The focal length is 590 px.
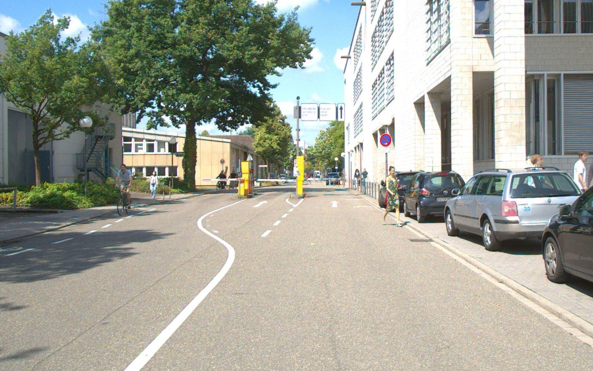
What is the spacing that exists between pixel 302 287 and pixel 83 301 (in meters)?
2.72

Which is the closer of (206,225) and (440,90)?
(206,225)

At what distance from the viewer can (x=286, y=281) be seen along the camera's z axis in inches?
326

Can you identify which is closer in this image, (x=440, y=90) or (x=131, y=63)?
(x=440, y=90)

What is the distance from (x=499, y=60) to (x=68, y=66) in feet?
62.6

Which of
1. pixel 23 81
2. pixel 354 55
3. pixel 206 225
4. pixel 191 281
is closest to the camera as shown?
pixel 191 281

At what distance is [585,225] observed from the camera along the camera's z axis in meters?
6.97

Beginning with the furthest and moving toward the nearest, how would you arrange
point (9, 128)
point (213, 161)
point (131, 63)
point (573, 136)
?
point (213, 161) > point (131, 63) > point (9, 128) > point (573, 136)

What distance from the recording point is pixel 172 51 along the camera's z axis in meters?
41.8

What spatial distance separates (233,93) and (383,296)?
138 ft

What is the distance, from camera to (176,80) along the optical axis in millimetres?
45987

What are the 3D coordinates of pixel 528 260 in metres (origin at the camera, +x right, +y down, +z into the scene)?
(3.95, 1.22, 9.89)

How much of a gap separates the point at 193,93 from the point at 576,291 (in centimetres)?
3823

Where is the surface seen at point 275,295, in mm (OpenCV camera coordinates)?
(-265, 1318, 7477)

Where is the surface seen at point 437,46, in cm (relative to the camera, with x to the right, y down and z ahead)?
(640, -599, 2631)

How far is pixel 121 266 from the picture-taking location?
9702 mm

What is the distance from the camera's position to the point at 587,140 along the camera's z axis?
69.5ft

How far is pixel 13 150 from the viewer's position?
1340 inches

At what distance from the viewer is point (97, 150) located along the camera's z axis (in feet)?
151

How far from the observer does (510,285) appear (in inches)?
317

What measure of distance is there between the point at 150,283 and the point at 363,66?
55521mm

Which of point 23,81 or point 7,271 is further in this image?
point 23,81

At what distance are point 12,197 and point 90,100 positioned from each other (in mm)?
5496
